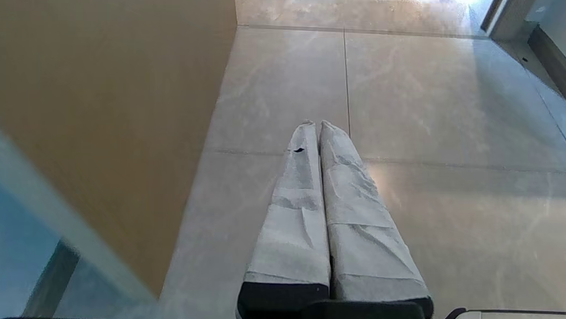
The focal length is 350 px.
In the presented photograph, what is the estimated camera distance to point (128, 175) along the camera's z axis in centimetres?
54.8

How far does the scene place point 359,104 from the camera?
108.3 cm

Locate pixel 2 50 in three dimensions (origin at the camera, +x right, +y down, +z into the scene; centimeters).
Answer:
(-24.7, -9.6, 30.4)

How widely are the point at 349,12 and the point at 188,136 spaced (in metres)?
0.946

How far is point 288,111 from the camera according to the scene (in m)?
1.064

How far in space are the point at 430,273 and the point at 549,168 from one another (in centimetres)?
48.8

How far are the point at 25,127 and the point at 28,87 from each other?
39 mm

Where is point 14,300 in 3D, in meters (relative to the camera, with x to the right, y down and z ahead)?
(-0.477, 0.249, 0.624)

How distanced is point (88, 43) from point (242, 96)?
690mm

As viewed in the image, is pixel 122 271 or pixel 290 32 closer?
pixel 122 271

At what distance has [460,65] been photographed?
1210 millimetres

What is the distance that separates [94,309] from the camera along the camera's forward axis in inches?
27.89

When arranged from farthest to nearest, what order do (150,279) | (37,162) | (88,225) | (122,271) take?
(150,279)
(122,271)
(88,225)
(37,162)

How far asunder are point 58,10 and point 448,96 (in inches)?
41.93

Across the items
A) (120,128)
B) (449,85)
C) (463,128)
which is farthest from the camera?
(449,85)

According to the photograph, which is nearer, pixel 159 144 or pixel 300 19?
pixel 159 144

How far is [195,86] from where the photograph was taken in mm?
864

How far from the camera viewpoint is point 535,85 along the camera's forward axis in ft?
3.761

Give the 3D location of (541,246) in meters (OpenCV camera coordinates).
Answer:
(0.588, 0.197, 0.798)

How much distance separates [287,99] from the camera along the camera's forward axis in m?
1.095

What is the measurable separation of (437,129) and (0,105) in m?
1.002

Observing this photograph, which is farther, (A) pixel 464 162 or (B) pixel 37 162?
(A) pixel 464 162

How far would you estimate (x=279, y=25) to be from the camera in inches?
53.53
